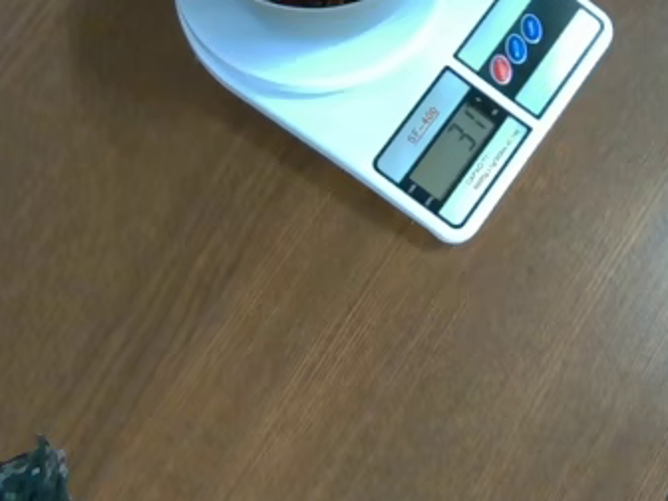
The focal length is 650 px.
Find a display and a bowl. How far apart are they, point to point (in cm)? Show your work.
Display: pixel (470, 128), depth ≈ 33.1 cm
Bowl: pixel (378, 4), depth ≈ 28.6 cm
Gap across the image ≈ 6.5 cm
Depth gap = 33.1 - 28.6 = 4.5 cm
Distance = √(gap across the image² + depth gap²) = √(6.5² + 4.5²) = 7.9 cm
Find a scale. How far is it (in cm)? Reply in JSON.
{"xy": [426, 98], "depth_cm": 33.0}
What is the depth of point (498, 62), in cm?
33.7
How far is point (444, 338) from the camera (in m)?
0.33
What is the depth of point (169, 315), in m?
0.33
